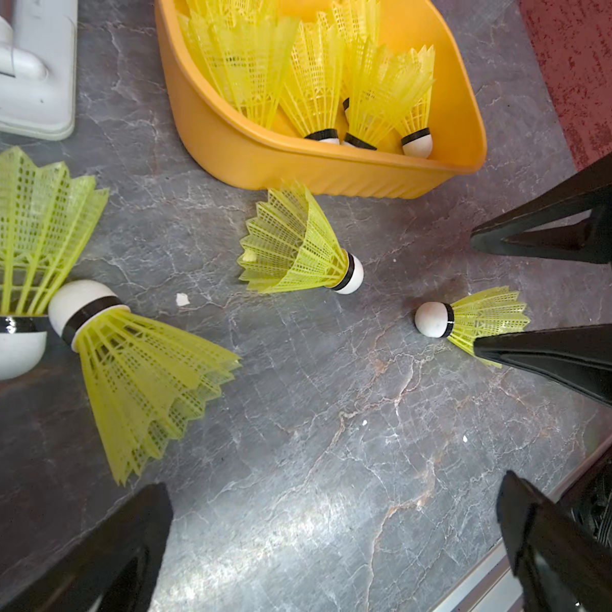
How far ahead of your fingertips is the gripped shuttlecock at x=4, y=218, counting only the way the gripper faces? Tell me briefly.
Close to 6 centimetres.

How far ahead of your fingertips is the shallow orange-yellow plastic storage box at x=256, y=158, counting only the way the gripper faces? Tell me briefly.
Close to 14 centimetres.

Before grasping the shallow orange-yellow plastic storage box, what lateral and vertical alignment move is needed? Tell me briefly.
The move is 4 centimetres left and 7 centimetres up.

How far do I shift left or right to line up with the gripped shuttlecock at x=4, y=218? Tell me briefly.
Close to 12 centimetres left.

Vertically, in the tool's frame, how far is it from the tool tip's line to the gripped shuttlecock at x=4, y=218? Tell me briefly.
A correction of 6 centimetres up.

